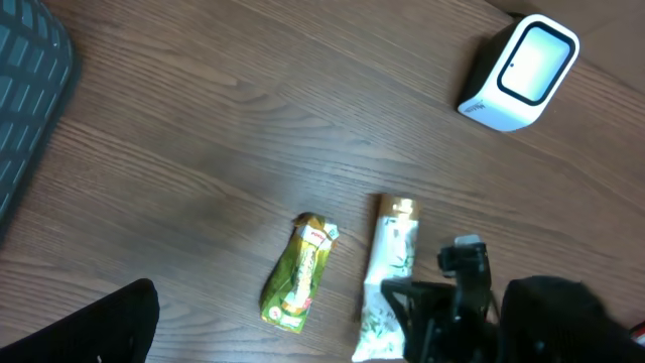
**Question:** What distance is the yellow-green packet at (294, 280) from the robot's fingertips? Answer in a sentence.
**Answer:** The yellow-green packet at (294, 280) is located 29.6 centimetres from the end effector's fingertips.

